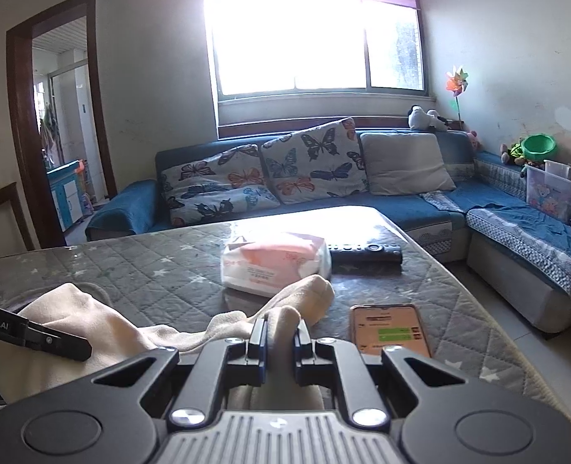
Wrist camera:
depth of the surface at (411, 254) (centimeters) = 45
depth to the surface at (253, 33) (centimeters) = 239
viewer distance to the surface at (77, 88) (centimeters) = 322
line length the surface at (411, 254) to the surface at (77, 88) (centimeters) = 460
est. distance the surface at (532, 275) to the surface at (202, 370) (centimeters) = 149
distance from the surface at (415, 246) to the surface at (253, 33) (centimeters) = 270
viewer distance to the surface at (77, 51) (centimeters) = 306
lens-to-surface at (415, 246) distance (centimeters) = 47
